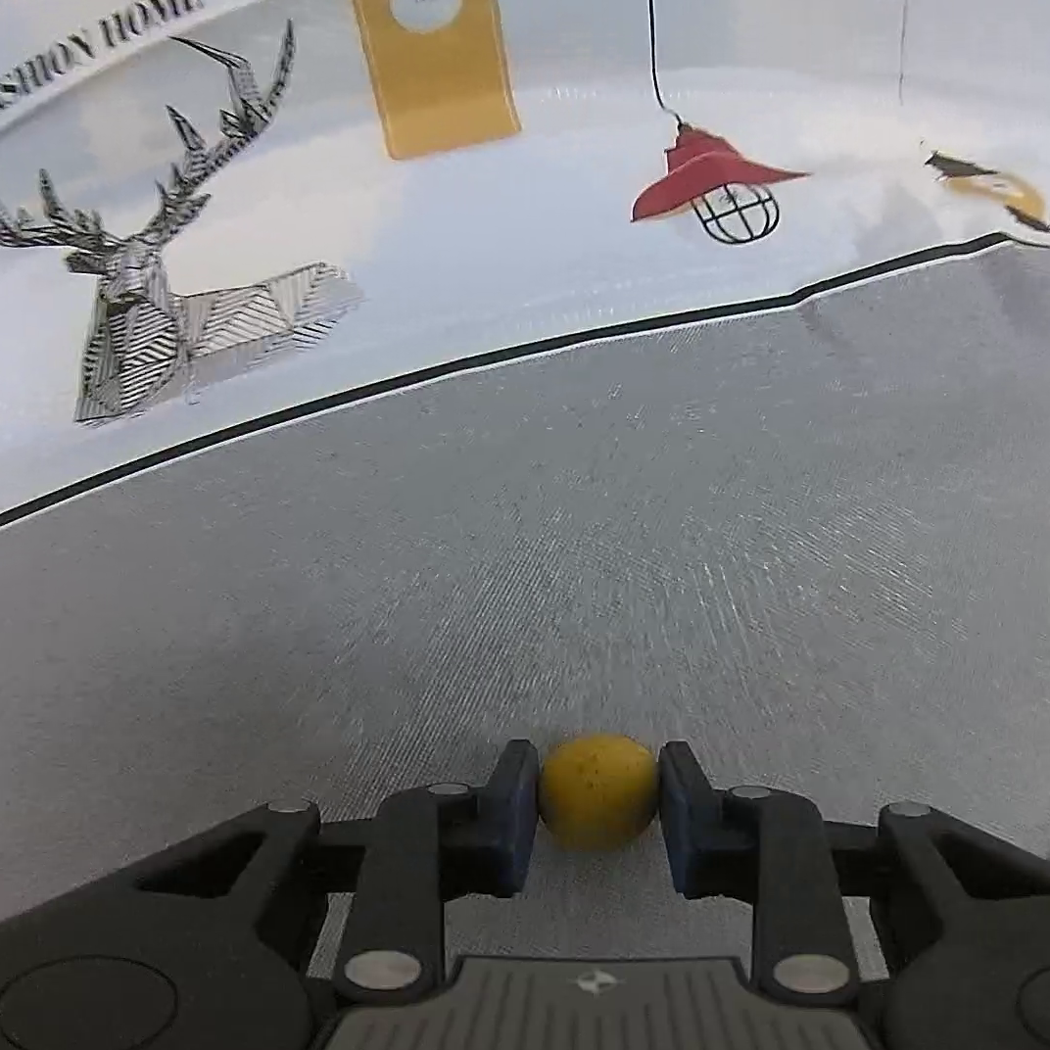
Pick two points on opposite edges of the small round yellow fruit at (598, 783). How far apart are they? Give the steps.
True size ≈ 2.2 cm
Opposite edges: (598, 733), (598, 850)
Size in pixels = 850 - 733 = 117 px
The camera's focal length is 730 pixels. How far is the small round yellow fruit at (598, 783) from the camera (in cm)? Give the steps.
Depth = focal length × true size / size in pixels = 730 × 2.2 / 117 = 13.7 cm
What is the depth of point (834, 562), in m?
0.20
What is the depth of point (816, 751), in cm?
17.4
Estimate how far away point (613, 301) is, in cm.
24.1
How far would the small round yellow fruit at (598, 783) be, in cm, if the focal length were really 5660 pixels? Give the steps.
Depth = focal length × true size / size in pixels = 5660 × 2.2 / 117 = 106.4 cm
